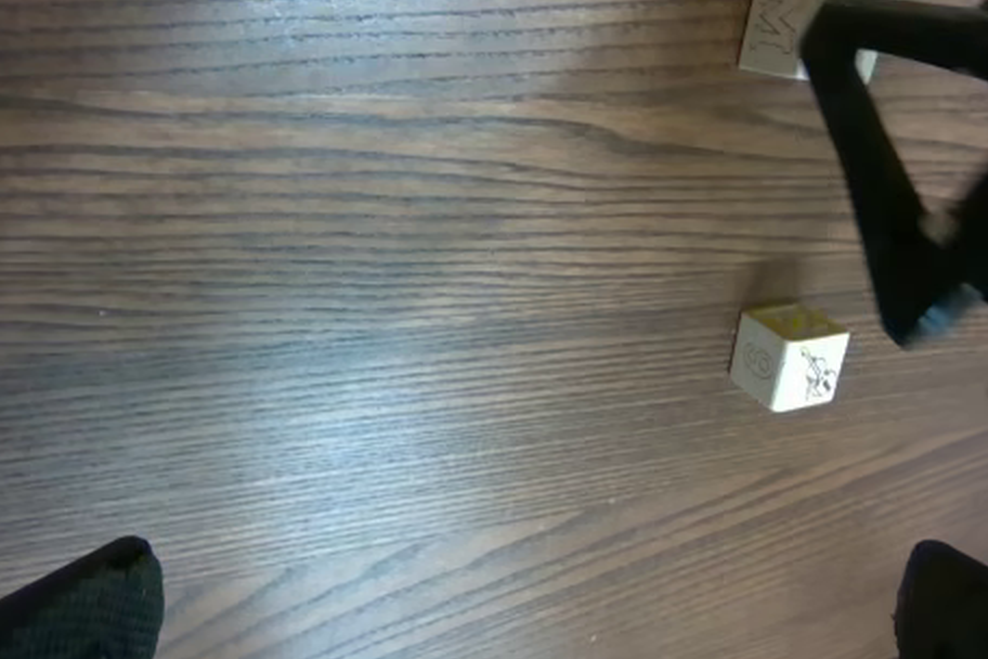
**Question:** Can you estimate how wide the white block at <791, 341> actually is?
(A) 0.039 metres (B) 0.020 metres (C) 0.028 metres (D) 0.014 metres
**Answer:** A

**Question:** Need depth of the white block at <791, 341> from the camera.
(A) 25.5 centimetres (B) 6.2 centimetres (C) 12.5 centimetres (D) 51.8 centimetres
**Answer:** A

